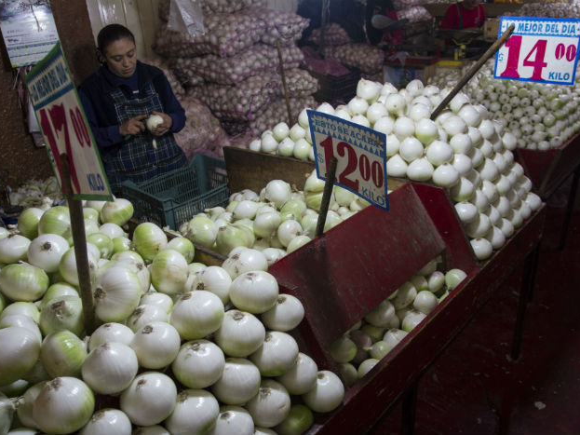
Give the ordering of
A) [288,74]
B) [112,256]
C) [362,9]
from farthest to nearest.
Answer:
[362,9] > [288,74] > [112,256]

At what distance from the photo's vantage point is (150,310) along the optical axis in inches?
49.6

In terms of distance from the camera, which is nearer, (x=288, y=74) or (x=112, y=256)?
(x=112, y=256)

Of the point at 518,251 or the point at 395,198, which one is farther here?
the point at 518,251

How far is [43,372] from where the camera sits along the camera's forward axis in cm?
114

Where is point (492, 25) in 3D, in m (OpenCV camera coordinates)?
(2.56, -2.43, 6.00)

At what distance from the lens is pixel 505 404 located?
8.95 feet

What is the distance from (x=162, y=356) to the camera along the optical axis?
1.11 meters

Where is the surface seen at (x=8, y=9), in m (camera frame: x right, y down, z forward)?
(-1.91, -1.41, 3.27)

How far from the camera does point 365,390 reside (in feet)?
4.81

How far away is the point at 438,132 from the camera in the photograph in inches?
91.8

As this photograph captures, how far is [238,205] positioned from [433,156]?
926mm

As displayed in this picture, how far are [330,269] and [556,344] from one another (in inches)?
97.2

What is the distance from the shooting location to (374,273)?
5.77ft

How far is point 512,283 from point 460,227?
7.38 ft

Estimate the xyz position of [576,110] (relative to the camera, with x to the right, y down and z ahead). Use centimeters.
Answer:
(251, -94, 413)

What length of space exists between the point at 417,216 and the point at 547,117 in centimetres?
250

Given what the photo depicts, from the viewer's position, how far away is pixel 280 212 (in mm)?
2056

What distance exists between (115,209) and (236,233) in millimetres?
505

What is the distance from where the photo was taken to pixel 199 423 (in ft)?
3.62

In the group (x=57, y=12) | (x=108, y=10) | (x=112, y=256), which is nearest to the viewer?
(x=112, y=256)

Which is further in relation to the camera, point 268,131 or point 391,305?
point 268,131

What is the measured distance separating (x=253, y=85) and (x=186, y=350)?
13.0 feet
